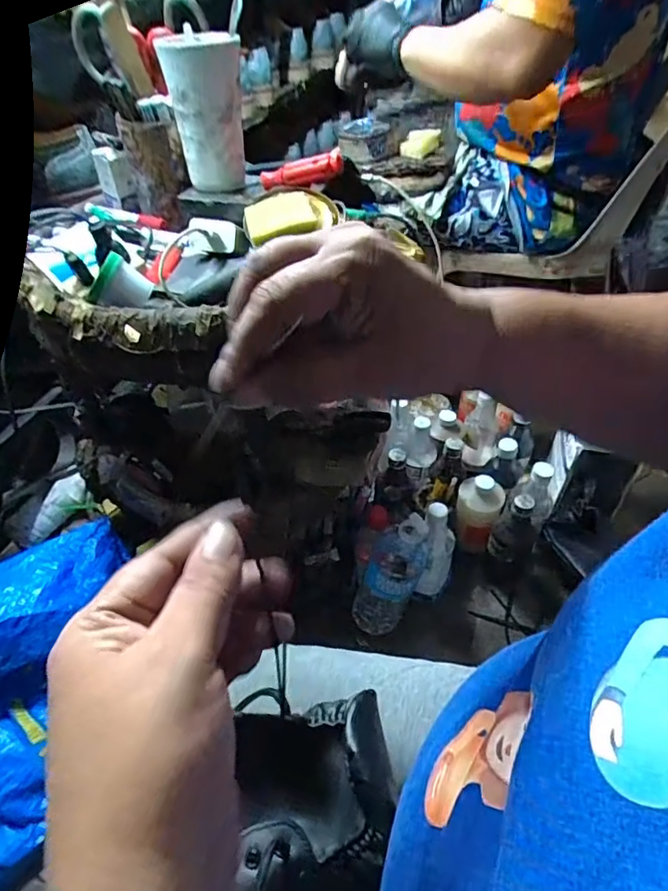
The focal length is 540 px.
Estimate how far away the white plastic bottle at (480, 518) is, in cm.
90.1
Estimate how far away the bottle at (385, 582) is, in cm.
78.6
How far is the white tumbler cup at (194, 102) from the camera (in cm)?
58.6
